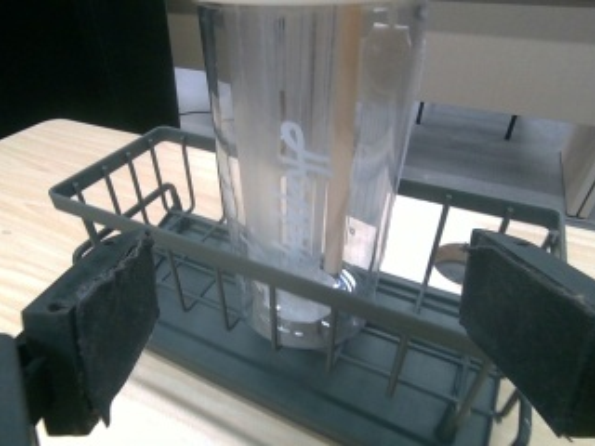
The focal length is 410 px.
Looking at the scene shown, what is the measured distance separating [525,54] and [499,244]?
1440mm

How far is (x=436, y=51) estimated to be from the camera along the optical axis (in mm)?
1349

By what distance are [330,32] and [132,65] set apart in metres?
1.295

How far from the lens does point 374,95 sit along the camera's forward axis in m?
0.125

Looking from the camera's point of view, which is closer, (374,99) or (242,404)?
(374,99)

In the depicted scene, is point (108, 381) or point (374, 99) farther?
point (374, 99)

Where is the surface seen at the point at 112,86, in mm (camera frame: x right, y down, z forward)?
(-563, -415, 1188)

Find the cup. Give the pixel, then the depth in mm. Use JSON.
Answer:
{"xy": [305, 177], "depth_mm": 136}

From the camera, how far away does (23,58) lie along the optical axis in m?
0.955

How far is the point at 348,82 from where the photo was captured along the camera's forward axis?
0.119 meters

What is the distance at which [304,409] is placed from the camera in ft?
0.674

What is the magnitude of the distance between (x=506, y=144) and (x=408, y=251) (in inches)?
72.49

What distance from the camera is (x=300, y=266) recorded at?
6.13 inches

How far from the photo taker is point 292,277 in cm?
15.4

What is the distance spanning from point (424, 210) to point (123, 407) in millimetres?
283

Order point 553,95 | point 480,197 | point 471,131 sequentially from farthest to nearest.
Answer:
point 471,131
point 553,95
point 480,197

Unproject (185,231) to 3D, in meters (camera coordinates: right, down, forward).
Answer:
(-0.079, 0.006, 0.280)

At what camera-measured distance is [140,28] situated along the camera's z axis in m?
1.201
